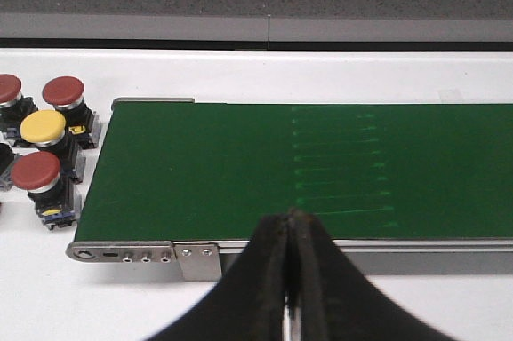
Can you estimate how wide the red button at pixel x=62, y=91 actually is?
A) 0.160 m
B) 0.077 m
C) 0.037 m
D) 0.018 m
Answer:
C
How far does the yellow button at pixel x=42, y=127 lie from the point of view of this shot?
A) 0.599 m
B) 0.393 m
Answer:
B
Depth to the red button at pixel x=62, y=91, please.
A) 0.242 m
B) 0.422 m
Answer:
B
